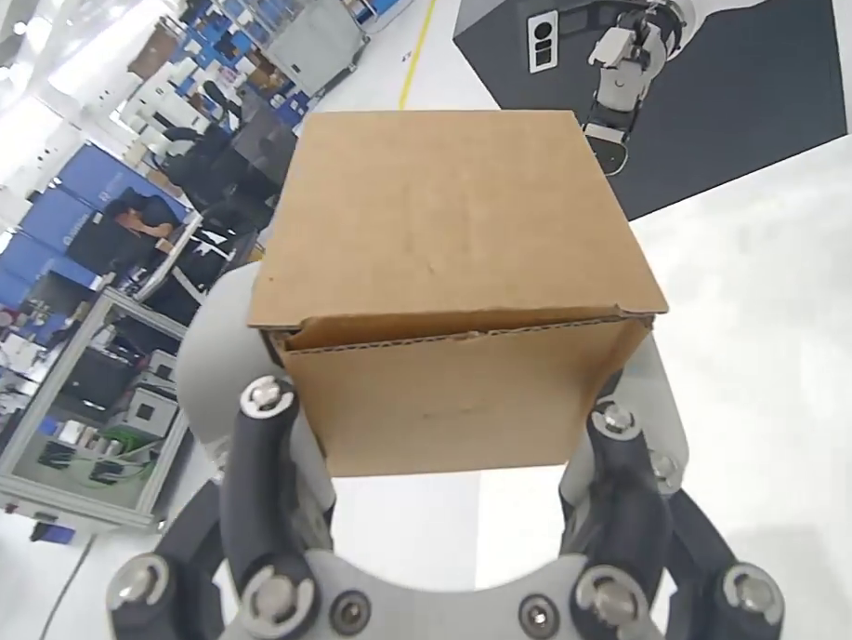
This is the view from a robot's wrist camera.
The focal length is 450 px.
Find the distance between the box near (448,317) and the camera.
3.4 in

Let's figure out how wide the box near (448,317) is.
3.2 in

